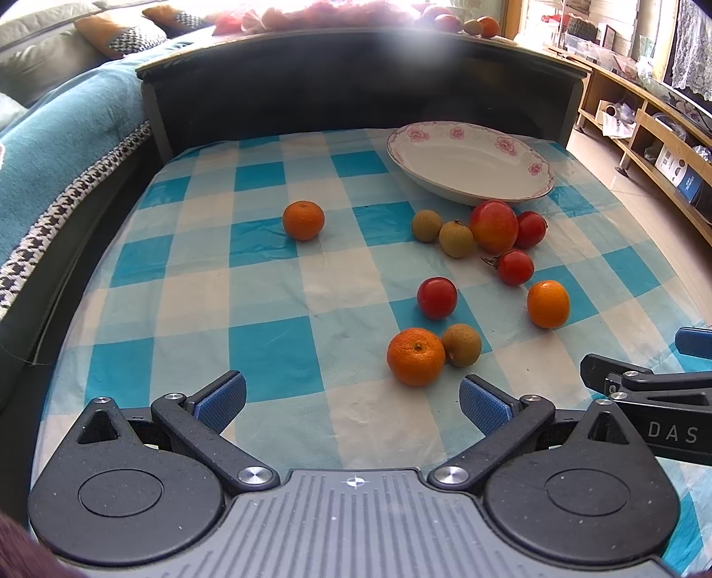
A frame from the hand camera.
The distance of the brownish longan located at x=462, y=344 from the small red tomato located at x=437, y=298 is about 4 centimetres.
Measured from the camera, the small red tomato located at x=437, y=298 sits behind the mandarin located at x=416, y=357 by 3 centimetres.
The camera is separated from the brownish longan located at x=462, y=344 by 19 centimetres.
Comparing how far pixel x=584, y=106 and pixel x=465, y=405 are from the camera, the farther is pixel x=584, y=106.
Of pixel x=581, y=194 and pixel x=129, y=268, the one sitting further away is pixel x=581, y=194.
